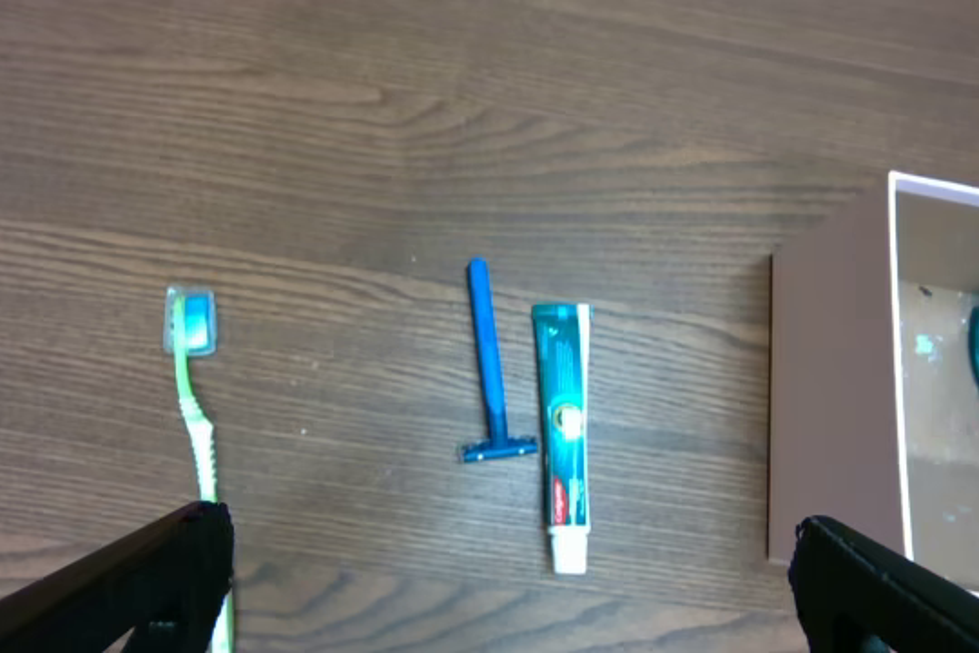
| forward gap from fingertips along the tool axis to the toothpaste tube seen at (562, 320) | 23.3 cm |
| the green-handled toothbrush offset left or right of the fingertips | left 15.7 cm |
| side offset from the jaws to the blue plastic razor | left 0.4 cm |
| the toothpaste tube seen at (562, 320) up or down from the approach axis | down |
